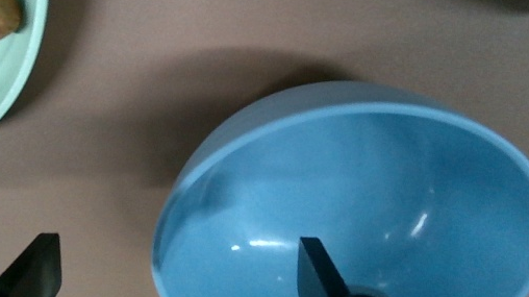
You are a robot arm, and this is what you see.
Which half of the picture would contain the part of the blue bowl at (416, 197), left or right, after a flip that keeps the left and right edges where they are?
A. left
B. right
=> B
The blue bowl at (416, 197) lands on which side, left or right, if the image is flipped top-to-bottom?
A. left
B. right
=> B
